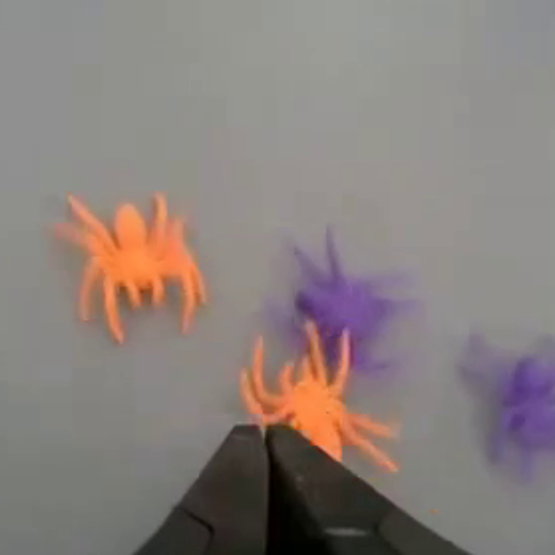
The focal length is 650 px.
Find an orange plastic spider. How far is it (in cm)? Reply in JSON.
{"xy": [140, 257], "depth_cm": 12.8}
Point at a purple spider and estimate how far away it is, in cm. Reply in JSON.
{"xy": [542, 408], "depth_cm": 13.6}
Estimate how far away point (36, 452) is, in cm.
11.0
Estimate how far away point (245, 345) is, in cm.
12.6
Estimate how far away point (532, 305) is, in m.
0.145
